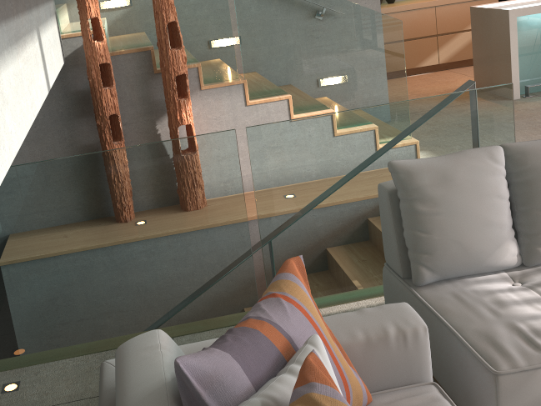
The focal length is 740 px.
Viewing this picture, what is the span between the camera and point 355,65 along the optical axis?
563 cm

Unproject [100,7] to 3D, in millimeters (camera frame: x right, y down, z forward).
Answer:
(-1216, -1392, 5110)

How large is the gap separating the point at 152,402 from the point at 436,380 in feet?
5.23

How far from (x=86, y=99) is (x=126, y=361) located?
3.53 meters

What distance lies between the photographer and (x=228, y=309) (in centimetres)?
367

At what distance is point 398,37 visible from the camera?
564 cm

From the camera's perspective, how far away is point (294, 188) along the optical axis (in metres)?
3.55

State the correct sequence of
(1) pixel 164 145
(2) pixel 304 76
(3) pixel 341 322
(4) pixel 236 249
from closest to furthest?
(3) pixel 341 322 < (1) pixel 164 145 < (4) pixel 236 249 < (2) pixel 304 76

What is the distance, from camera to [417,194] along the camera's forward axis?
293cm

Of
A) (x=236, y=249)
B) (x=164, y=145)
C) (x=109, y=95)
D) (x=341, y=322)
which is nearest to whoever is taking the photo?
(x=341, y=322)

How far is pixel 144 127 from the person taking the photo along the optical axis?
17.5 ft

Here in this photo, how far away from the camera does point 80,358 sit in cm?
355

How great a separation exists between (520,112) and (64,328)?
497 centimetres

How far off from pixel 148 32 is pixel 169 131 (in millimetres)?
740

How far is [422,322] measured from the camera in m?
2.38

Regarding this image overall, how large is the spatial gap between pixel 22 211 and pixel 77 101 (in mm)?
2050

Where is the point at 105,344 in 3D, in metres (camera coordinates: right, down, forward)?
(-0.80, 0.68, 3.59)

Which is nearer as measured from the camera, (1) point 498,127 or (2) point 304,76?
(1) point 498,127

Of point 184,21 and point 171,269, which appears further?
point 184,21

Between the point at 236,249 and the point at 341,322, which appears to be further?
the point at 236,249

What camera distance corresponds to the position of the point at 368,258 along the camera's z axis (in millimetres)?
3744

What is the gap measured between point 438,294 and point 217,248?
1104mm

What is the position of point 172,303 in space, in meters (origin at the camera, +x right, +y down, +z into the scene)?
(-0.48, 0.48, 3.60)
